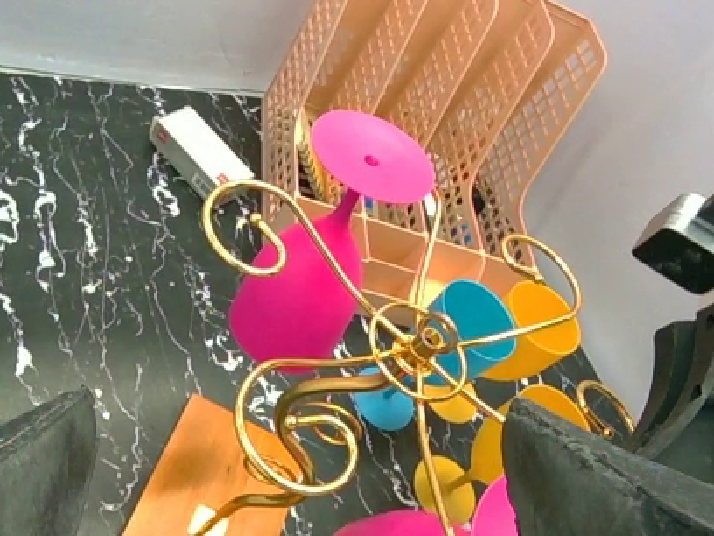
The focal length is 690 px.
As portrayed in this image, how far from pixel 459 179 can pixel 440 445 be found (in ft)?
1.145

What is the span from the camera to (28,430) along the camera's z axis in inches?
4.41

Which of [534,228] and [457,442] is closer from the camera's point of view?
[457,442]

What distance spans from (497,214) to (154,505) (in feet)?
1.988

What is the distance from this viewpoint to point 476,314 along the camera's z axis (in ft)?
2.151

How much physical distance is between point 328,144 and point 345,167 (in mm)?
17

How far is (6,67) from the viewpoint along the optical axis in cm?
74.1

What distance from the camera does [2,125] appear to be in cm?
69.3

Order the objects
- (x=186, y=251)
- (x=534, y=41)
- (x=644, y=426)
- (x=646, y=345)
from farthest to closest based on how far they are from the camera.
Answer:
(x=646, y=345), (x=534, y=41), (x=186, y=251), (x=644, y=426)

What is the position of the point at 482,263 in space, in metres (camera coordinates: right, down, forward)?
(0.144, -0.004, 0.814)

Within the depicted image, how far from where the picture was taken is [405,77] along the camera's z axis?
90.7cm

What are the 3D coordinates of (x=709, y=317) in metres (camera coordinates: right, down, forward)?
(0.152, 0.022, 0.306)

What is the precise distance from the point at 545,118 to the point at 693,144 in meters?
0.176

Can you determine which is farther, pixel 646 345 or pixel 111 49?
pixel 646 345

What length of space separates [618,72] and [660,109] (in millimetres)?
84

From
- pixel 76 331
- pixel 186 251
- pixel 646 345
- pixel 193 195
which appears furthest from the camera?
pixel 646 345

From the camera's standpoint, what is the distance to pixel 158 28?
32.05 inches

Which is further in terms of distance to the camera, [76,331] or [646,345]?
[646,345]

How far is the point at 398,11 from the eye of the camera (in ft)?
2.632

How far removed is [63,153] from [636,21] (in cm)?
73.3

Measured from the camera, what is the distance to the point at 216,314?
68.7 cm

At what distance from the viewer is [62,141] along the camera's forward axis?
719 millimetres

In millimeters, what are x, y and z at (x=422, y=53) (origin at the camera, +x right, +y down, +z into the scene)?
(80, -264, 881)
